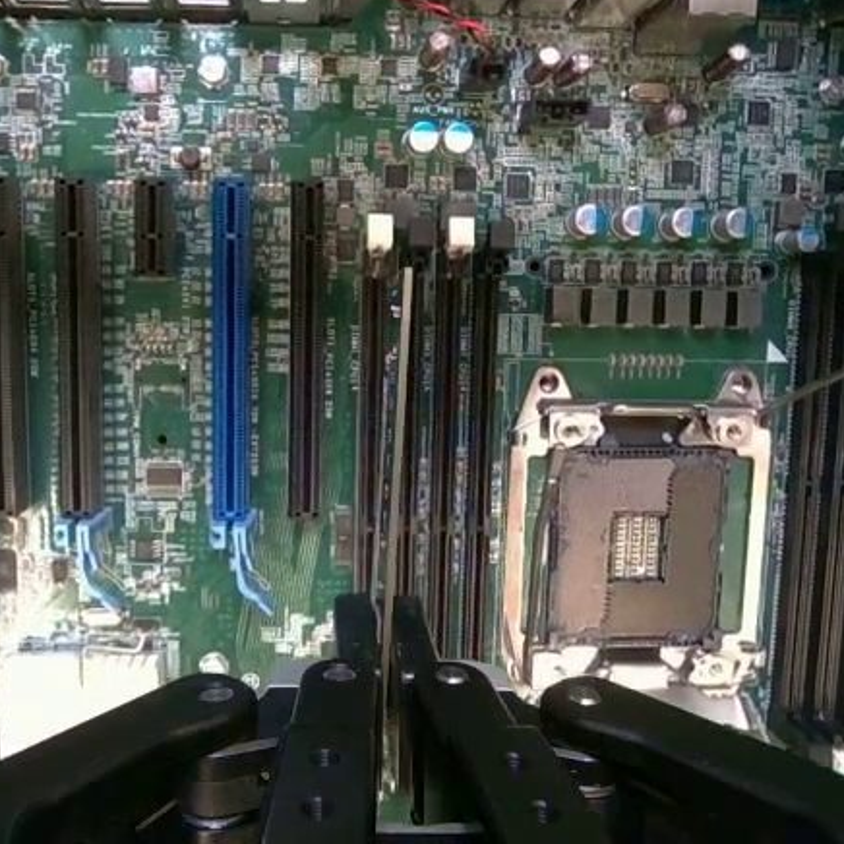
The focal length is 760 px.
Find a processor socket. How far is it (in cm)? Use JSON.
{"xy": [641, 542], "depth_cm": 21.9}
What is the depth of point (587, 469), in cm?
21.5
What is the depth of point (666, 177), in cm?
21.0
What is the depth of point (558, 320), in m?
0.208
